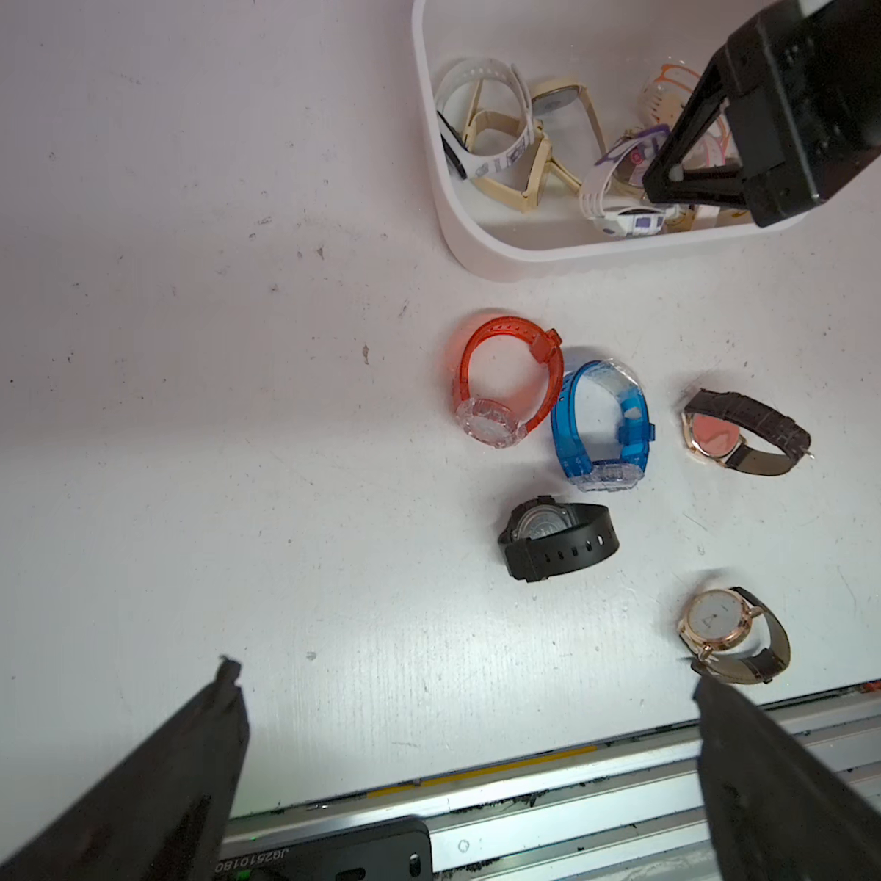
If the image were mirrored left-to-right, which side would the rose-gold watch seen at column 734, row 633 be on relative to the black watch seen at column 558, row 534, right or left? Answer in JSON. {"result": "left"}
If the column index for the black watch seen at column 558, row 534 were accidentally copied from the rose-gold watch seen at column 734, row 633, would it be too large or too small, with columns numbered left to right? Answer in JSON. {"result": "too large"}
